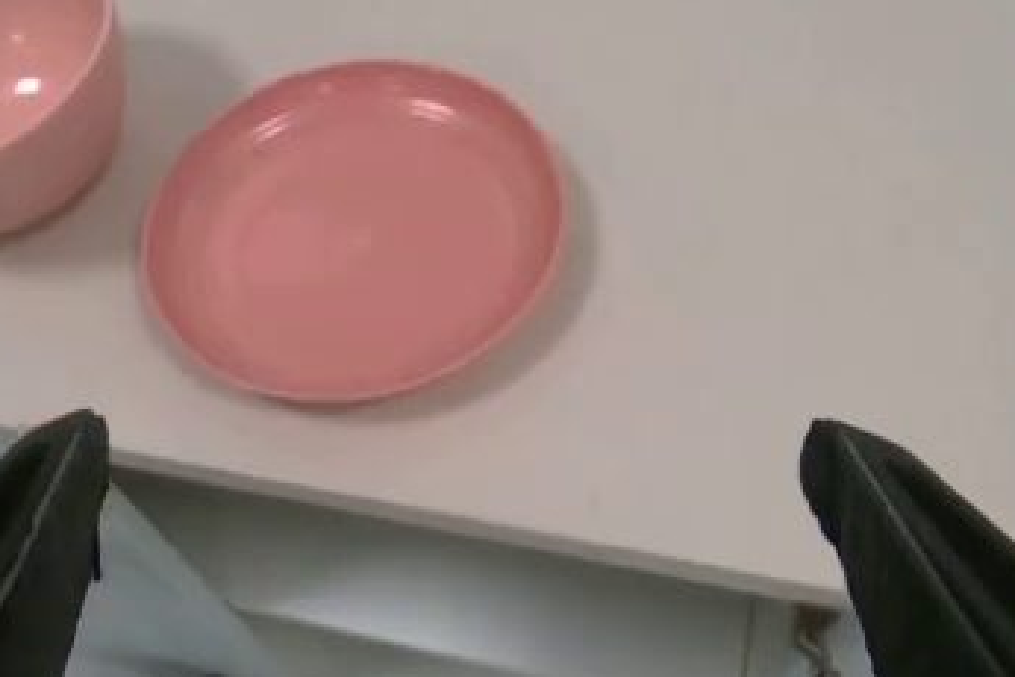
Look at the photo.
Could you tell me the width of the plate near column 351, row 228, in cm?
18.0

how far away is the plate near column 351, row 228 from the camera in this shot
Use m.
0.437

